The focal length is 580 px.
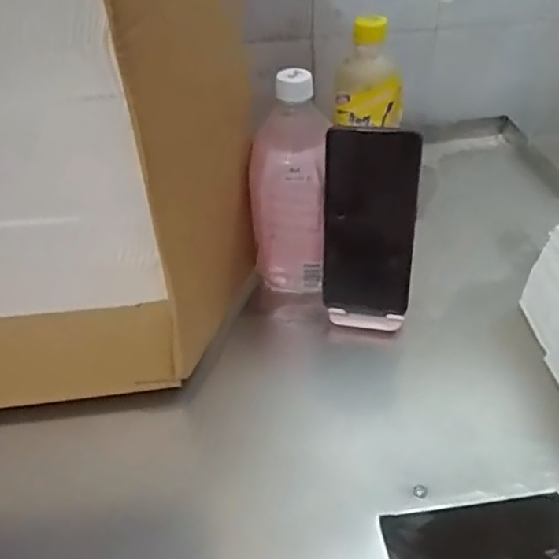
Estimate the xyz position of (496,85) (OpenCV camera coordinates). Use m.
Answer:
(0.282, -0.253, 0.749)

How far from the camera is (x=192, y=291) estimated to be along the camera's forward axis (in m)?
0.445

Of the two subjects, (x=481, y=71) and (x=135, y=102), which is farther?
(x=481, y=71)

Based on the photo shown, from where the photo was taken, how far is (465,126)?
0.771m

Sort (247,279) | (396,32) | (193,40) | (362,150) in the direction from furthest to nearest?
(396,32) > (247,279) > (362,150) > (193,40)

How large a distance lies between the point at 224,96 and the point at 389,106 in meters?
0.192

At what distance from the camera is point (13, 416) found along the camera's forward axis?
18.19 inches

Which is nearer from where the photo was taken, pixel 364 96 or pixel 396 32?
pixel 364 96

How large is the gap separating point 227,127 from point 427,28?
403 millimetres

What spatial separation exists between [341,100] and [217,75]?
0.179 m

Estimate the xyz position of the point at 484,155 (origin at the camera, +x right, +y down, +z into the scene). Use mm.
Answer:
(266, -161, 747)

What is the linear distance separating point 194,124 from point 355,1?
0.397 metres

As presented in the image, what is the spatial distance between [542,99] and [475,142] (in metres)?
0.102

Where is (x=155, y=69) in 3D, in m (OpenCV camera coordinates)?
(-0.072, -0.122, 0.336)

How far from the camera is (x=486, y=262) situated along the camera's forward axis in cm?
57.8

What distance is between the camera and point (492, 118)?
76.9cm

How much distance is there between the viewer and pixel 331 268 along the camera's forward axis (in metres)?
0.509

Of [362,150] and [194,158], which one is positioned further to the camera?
[362,150]

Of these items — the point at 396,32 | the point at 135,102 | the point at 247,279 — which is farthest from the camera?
the point at 396,32

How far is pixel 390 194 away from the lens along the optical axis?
0.468m

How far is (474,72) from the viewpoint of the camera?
0.739m

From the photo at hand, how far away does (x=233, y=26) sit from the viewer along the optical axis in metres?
0.403

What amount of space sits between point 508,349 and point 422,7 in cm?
43.3
